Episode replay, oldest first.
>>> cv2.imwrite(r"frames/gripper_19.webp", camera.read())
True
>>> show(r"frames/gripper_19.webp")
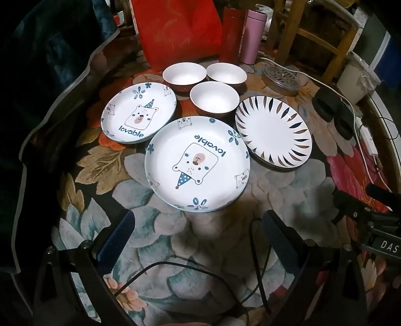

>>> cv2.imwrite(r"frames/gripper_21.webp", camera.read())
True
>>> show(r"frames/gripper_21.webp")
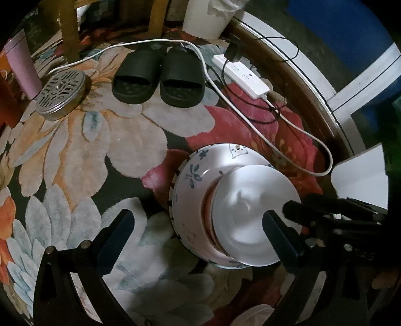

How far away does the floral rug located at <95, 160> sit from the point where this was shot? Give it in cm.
The estimated depth of the floral rug located at <95, 160> from the camera is 21.7 centimeters.
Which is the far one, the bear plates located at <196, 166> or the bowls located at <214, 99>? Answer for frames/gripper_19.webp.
Looking at the bear plates located at <196, 166> and the bowls located at <214, 99>, the one further back is the bowls.
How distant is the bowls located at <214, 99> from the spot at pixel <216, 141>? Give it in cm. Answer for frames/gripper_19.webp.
In the real scene, the spot at pixel <216, 141> and the bowls located at <214, 99> are separated by 11.5 centimeters, point to point.
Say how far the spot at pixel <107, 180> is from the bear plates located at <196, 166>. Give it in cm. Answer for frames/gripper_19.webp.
Going straight from the spot at pixel <107, 180> to the bear plates located at <196, 166> covers 18.8 centimeters.
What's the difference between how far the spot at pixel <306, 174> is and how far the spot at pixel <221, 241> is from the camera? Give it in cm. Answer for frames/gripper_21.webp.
Relative to the camera, the spot at pixel <306, 174> is deeper than the spot at pixel <221, 241> by 21.6 centimeters.
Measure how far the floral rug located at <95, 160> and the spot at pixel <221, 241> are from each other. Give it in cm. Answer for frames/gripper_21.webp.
The vector from the floral rug located at <95, 160> to the spot at pixel <221, 241> has a length of 22.9 centimeters.
